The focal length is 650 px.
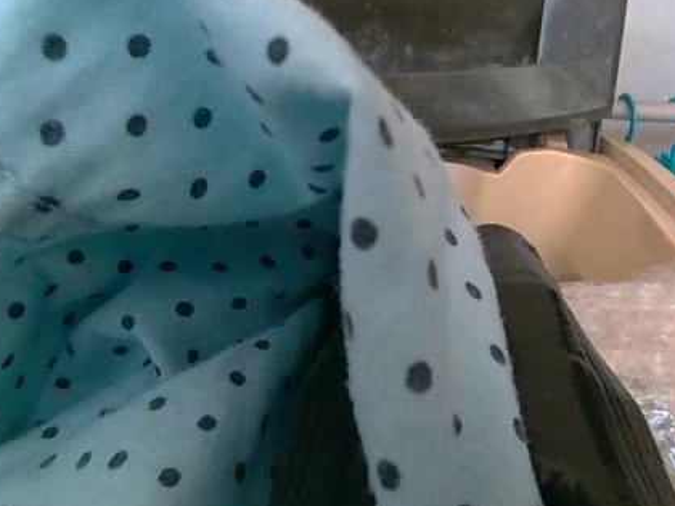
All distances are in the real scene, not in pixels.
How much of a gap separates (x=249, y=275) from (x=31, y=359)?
30 mm

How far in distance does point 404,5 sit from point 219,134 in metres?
0.412

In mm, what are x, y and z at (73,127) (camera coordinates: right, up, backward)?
(-25, 12, -63)

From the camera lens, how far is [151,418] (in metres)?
0.074

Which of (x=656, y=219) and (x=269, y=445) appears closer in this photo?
(x=269, y=445)

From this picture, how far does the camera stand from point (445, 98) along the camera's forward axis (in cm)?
44.7

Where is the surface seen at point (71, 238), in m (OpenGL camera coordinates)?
(-0.030, 0.002, -0.077)

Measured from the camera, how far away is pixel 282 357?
0.249 ft

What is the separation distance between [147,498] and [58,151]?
1.41 inches

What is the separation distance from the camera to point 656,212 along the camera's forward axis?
1.323 feet

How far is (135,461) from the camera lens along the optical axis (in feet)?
0.234

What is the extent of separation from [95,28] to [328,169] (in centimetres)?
2.5

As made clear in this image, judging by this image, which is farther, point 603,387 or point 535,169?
point 535,169

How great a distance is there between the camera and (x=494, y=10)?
0.436 m

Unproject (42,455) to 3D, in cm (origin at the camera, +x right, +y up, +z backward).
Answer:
(-3.4, -2.3, -7.9)

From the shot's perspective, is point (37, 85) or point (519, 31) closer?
point (37, 85)

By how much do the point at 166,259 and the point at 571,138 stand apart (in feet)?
1.401

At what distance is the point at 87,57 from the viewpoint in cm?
6.0

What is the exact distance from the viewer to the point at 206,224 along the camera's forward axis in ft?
0.241

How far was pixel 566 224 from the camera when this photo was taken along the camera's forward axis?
46.4cm
